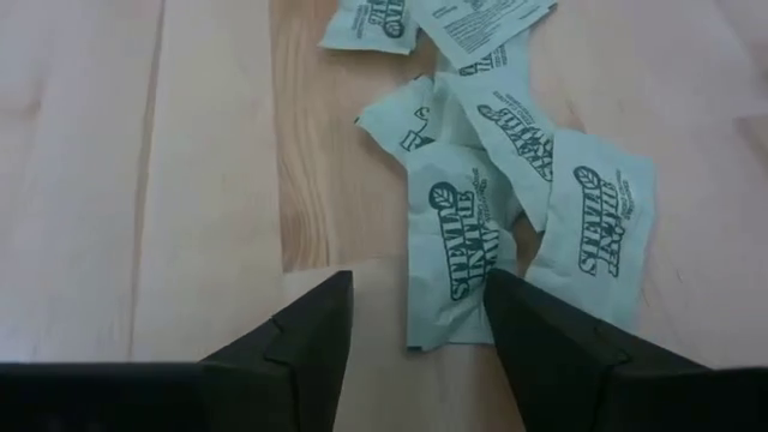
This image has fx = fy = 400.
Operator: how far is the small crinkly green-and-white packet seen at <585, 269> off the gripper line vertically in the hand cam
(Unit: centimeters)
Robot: 0.6 up
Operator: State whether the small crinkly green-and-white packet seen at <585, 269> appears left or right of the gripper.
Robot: right
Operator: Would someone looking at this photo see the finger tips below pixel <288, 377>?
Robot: no
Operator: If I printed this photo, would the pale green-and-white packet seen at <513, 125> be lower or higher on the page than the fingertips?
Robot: higher
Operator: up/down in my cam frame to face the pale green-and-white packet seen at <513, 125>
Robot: up
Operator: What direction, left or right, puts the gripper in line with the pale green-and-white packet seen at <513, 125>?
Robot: right
